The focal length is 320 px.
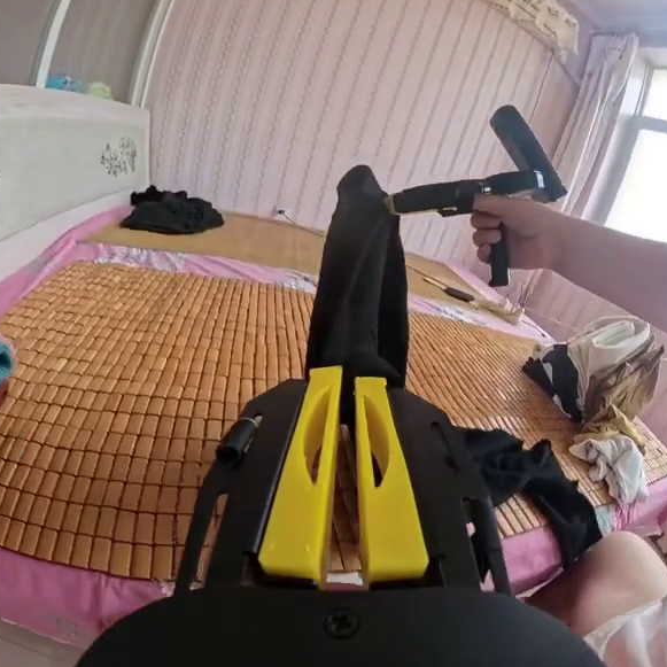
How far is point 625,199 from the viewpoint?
1632 mm

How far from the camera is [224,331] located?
2.363 ft

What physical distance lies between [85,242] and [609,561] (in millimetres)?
1708

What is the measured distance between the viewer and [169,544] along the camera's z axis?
0.941ft

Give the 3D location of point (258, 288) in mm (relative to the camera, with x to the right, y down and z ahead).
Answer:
(-228, -139, 976)

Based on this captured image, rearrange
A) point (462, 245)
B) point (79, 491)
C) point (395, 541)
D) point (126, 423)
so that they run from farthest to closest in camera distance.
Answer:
1. point (462, 245)
2. point (126, 423)
3. point (79, 491)
4. point (395, 541)

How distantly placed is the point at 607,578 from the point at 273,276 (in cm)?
119.1

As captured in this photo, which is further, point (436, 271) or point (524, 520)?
point (436, 271)

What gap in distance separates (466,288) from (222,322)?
1465mm

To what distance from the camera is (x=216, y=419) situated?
1.567 ft

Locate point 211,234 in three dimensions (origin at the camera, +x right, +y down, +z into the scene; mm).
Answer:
(-551, -453, 1388)

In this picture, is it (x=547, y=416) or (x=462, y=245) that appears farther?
(x=462, y=245)

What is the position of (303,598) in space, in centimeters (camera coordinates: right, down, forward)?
(-0.6, 4.7, 4.5)

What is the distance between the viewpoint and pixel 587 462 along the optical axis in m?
0.62

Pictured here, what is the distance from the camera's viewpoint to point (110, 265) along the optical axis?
86.5 centimetres

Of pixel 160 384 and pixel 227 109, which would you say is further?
pixel 227 109

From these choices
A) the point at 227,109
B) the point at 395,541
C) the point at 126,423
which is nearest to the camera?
the point at 395,541

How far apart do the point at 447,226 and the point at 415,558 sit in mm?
2418

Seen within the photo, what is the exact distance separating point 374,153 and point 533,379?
1.60 m

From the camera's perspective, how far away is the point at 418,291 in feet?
4.65

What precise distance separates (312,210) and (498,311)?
125.9cm

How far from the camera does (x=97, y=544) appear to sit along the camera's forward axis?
25.4 cm

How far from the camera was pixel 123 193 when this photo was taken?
4.620 ft
